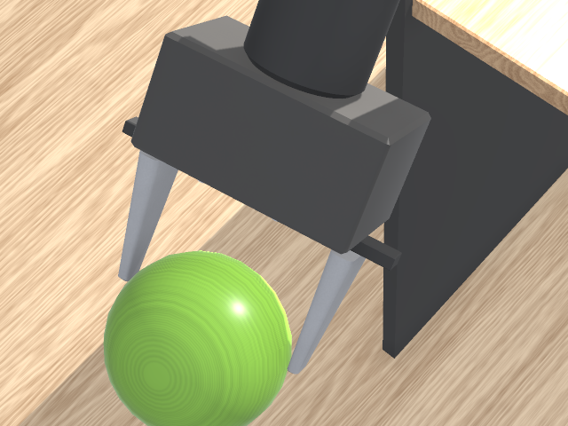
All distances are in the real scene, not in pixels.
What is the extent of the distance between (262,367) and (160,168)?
91mm

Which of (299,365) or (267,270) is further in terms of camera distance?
(267,270)

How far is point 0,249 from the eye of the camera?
185.1 cm

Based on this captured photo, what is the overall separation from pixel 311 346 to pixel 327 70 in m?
0.118

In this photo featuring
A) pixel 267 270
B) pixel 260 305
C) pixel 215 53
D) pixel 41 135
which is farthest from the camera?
pixel 41 135

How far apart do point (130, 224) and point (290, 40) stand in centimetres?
11.7

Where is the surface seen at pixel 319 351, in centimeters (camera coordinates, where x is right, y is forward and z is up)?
(4.6, 174.5, -18.2)

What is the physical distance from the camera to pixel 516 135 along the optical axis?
5.164ft

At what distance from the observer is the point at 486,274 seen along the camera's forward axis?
1.786 m

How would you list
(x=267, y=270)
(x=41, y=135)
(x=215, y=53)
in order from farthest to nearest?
(x=41, y=135)
(x=267, y=270)
(x=215, y=53)

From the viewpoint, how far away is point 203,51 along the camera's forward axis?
0.500m

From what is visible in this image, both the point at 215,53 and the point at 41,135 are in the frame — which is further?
the point at 41,135

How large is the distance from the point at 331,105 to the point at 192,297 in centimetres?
9.8

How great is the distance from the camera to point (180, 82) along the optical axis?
0.507 metres

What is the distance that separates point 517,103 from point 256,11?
1044 mm

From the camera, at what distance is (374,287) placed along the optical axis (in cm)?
178.6

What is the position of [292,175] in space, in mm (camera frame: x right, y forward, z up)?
(3, 498, 14)

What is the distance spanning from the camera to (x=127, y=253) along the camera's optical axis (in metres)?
0.559

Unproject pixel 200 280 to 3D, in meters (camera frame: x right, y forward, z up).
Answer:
(-0.034, 0.533, -0.027)

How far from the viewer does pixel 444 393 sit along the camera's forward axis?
170.4 centimetres

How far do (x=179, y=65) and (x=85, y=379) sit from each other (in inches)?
50.74

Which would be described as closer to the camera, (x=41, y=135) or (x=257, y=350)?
(x=257, y=350)

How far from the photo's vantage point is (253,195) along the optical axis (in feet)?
1.663
